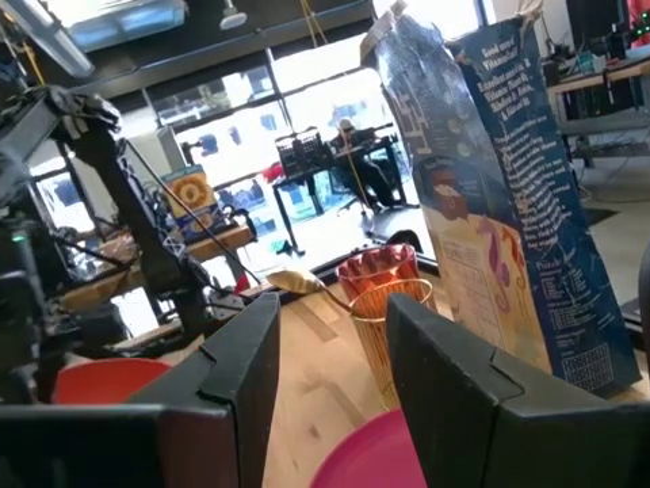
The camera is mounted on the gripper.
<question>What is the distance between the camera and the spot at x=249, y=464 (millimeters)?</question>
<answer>68 mm</answer>
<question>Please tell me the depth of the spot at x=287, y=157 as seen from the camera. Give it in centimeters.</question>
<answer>392.8 cm</answer>
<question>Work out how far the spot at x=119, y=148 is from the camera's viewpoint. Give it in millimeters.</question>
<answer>625 mm</answer>
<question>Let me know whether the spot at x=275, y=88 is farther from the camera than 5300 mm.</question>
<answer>No</answer>
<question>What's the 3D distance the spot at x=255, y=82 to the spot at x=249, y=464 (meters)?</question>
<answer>4.362 m</answer>
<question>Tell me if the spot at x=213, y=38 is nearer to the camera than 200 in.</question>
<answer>Yes</answer>
